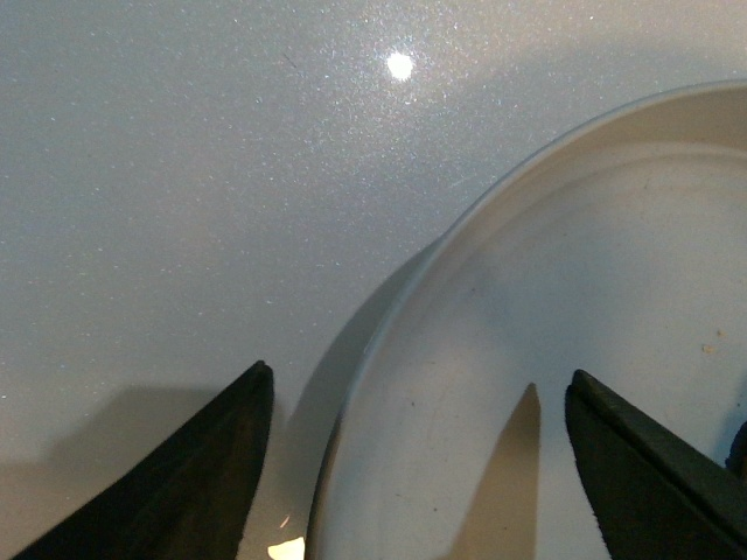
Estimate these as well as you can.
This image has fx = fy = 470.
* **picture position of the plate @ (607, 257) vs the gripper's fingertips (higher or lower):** higher
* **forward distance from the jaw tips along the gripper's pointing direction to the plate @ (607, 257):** 24 millimeters
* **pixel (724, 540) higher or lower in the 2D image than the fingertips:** lower
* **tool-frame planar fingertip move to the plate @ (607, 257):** 48 millimeters to the right, 19 millimeters up
